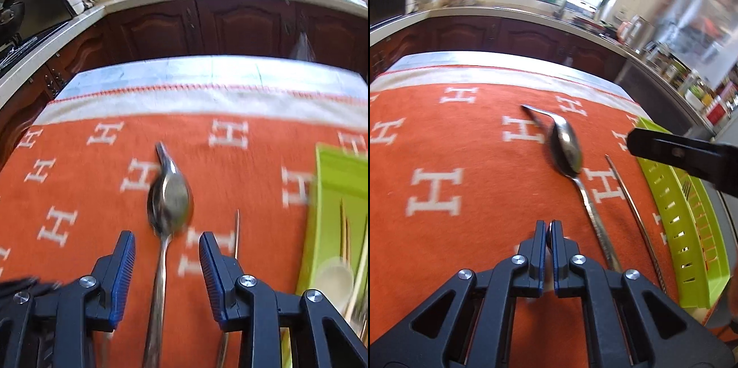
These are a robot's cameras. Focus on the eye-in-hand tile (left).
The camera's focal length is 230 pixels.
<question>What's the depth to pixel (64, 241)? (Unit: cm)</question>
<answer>~21.9 centimetres</answer>
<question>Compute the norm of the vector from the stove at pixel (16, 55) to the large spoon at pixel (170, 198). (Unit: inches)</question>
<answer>~27.7 inches</answer>
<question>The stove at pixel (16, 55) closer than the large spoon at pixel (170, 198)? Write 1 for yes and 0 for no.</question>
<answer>0</answer>
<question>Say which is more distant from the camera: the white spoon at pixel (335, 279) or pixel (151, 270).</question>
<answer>pixel (151, 270)</answer>
